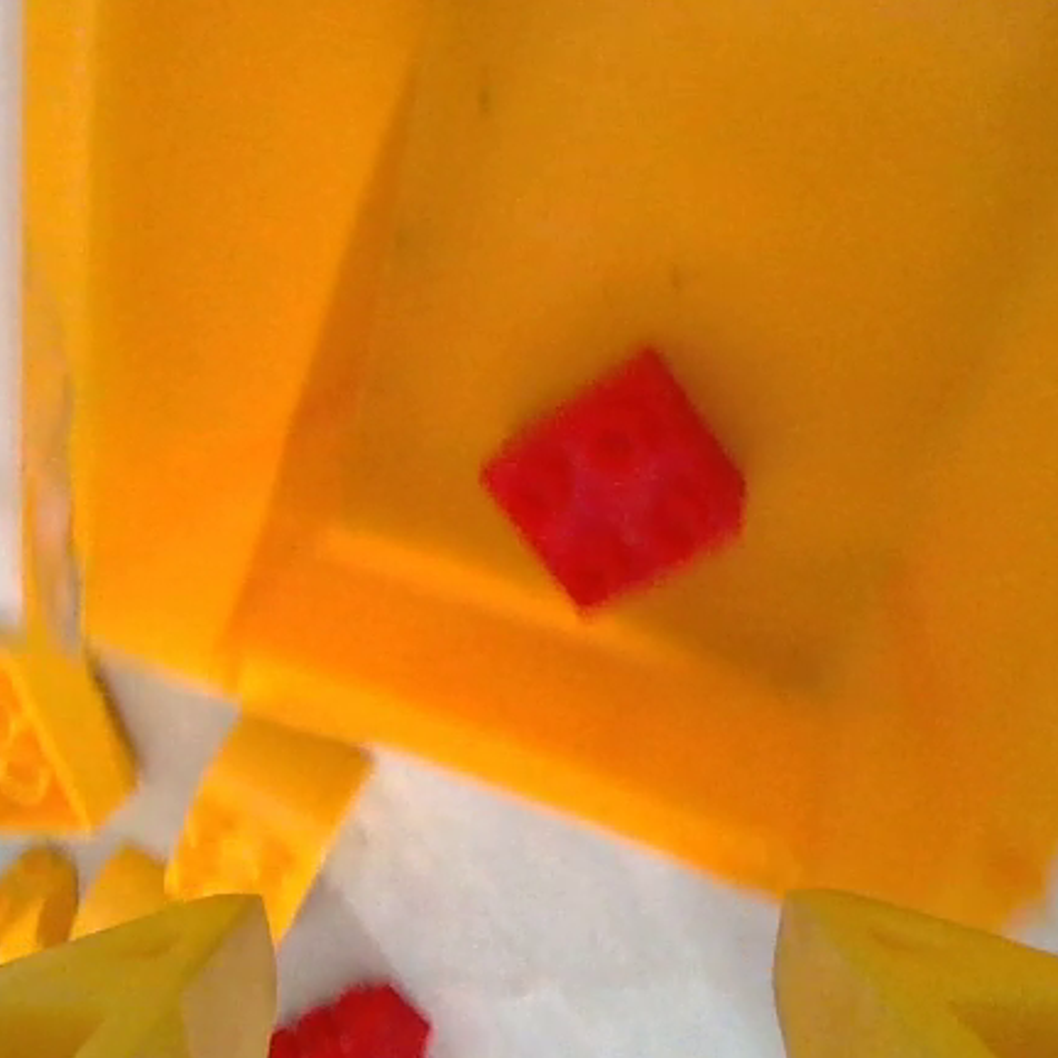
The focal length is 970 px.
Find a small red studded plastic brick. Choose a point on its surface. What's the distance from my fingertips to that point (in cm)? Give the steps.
Where the fingertips would meet: pixel (520, 941), depth ≈ 9.3 cm
Small red studded plastic brick: pixel (615, 483), depth ≈ 15.1 cm
Forward = object depth − fingertip depth = 15.1 − 9.3 = 5.8 cm
Right of the fingertips ≈ 1.6 cm
Down from the fingertips ≈ -5.0 cm
Total distance = √(forward² + right² + down²) = √(5.8² + 1.6² + (-5.0)²) = 7.8 cm
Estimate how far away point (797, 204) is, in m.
0.15
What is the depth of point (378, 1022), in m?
0.24
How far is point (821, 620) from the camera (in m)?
0.17
